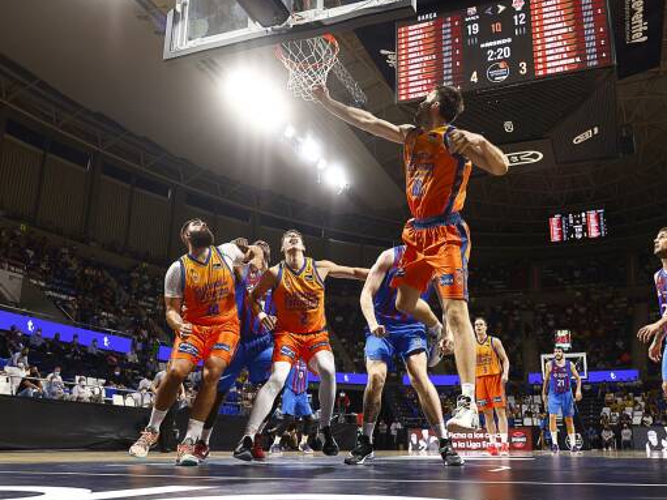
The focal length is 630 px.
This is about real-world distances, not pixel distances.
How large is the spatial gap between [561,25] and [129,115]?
1348 centimetres

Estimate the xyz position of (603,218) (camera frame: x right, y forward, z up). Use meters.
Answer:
(8.68, 19.64, 1.00)

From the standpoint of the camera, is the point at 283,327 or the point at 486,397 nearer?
the point at 283,327

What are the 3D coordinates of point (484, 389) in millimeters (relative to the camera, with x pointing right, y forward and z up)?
(2430, 9852, -2238)

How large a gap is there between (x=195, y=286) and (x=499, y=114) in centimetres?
570

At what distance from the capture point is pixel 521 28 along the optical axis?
828 cm

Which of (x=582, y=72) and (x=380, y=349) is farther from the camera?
(x=582, y=72)

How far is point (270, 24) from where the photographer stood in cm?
592

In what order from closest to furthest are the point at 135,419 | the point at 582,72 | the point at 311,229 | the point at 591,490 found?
the point at 591,490 → the point at 582,72 → the point at 135,419 → the point at 311,229

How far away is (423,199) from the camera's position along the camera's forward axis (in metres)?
3.65

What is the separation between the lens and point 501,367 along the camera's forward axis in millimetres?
9858

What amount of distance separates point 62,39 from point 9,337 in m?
6.74

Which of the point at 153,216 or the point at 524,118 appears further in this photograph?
the point at 153,216

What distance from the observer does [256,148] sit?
19.8 metres

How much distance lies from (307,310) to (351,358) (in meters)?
20.7

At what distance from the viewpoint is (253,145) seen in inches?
771

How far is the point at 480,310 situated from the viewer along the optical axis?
28854mm

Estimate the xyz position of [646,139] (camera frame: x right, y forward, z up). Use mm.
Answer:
(11202, 21842, 3965)

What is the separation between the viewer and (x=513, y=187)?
85.4 ft

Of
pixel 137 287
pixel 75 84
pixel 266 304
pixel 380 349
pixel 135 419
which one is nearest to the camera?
pixel 380 349

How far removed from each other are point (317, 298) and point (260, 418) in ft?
3.81

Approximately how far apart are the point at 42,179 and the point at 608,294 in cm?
2306

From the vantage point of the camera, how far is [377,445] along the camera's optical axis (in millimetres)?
17708
